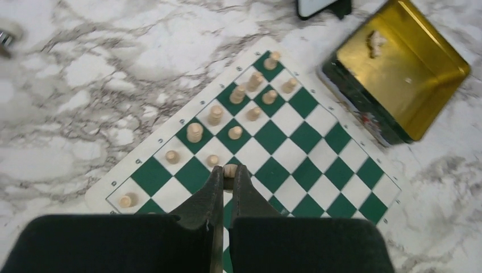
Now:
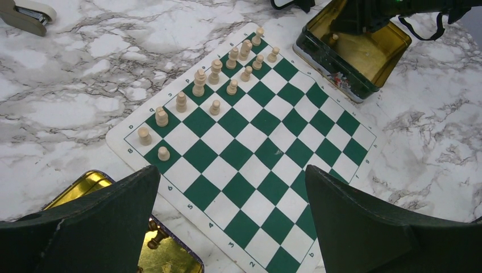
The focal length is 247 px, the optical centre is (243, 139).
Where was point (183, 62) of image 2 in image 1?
[179, 94]
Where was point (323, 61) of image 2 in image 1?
[351, 96]
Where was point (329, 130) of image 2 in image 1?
[346, 183]
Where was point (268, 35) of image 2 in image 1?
[287, 54]
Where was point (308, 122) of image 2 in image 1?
[323, 173]
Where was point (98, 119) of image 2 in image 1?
[76, 169]
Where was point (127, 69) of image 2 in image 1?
[111, 103]
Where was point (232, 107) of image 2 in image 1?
[233, 155]
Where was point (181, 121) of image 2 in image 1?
[173, 175]
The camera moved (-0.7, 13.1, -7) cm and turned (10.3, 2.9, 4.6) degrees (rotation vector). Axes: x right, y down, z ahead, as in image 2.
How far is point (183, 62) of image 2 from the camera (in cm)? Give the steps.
Same point in image 1: (179, 94)
Lens distortion: small
Without the rotation = (179, 94) rotated by (-10.3, -2.9, -4.6) degrees = (165, 144)
Disparity in y = 144 - 62 = 82 px
Pixels from centre = 144 - 139 = 5 px
Depth = (focal length * move down - pixels from centre * move ahead) / disparity = (247 * 13.1 - 5 * (-7)) / 82 = (3235.7 - (-35)) / 82 = 3270.7 / 82 = 39.9 cm
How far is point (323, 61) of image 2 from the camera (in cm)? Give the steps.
Same point in image 1: (351, 96)
Lens distortion: small
Without the rotation = (351, 96) rotated by (-10.3, -2.9, -4.6) degrees = (333, 134)
Disparity in y = 134 - 61 = 73 px
Pixels from centre = 134 - 139 = -5 px
Depth = (focal length * move down - pixels from centre * move ahead) / disparity = (247 * 13.1 - (-5) * (-7)) / 73 = (3235.7 - 35) / 73 = 3200.7 / 73 = 43.8 cm
